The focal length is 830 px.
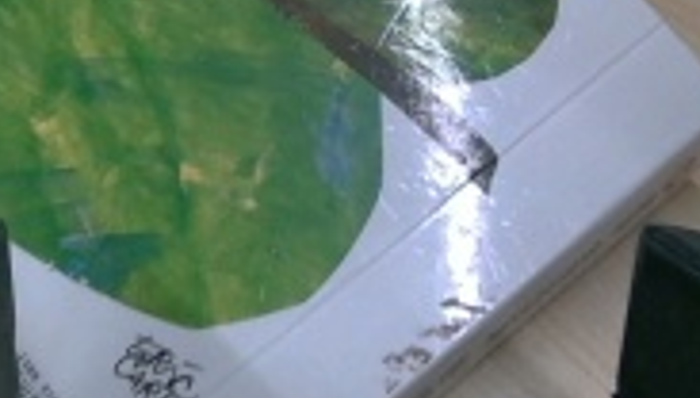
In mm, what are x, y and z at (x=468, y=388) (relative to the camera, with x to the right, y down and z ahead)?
(17, 29, 128)

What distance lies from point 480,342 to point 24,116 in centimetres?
7.2

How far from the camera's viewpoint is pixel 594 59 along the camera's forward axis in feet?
0.399

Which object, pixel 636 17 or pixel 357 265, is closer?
pixel 357 265

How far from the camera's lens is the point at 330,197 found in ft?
0.353

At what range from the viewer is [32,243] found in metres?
0.102

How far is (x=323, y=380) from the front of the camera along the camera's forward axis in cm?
11.3

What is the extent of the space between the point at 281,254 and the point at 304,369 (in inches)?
0.59

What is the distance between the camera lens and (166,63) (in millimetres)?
115

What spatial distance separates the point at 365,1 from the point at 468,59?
0.017 meters

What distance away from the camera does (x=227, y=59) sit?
116 millimetres

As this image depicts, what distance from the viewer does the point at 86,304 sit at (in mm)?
99

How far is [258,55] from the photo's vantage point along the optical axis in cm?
11.7

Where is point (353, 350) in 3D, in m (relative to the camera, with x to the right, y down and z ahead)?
(0.000, 0.021, 0.115)

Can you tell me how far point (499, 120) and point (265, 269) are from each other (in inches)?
1.49

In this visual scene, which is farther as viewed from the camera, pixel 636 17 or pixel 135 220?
pixel 636 17

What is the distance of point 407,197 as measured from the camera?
0.109 metres

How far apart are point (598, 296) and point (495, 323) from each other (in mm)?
22

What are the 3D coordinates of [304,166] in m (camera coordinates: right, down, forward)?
(-0.006, -0.004, 0.109)
